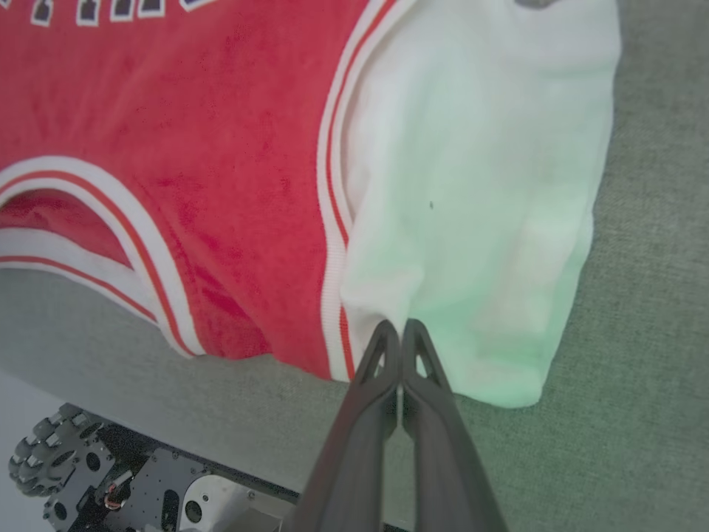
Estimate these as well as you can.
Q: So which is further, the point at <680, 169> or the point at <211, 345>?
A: The point at <211, 345> is further.
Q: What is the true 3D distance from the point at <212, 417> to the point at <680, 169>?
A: Roughly 20.5 centimetres.
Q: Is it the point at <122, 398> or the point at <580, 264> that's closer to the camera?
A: It looks like the point at <580, 264> is nearer.
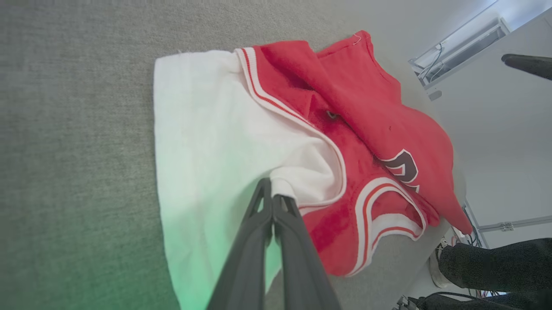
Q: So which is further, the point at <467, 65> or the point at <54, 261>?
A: The point at <467, 65> is further.
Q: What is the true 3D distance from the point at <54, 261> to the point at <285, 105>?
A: Roughly 14.4 centimetres.
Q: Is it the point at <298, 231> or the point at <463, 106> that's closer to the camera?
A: It looks like the point at <298, 231> is nearer.
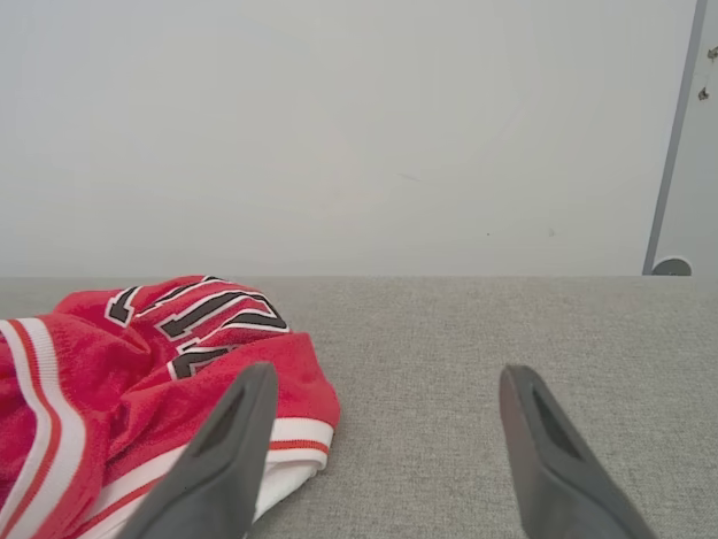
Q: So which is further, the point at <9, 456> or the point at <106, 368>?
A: The point at <106, 368> is further.
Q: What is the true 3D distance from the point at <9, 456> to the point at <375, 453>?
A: Roughly 13.7 centimetres.
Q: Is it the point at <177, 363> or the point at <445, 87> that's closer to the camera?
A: It looks like the point at <177, 363> is nearer.
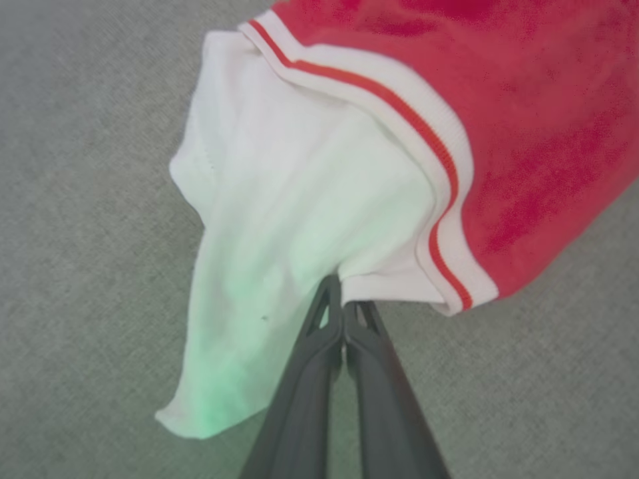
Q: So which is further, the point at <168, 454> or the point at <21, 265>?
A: The point at <21, 265> is further.
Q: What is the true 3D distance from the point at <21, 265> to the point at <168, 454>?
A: Roughly 10.4 centimetres.
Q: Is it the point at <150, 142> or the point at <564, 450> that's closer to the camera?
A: It looks like the point at <564, 450> is nearer.
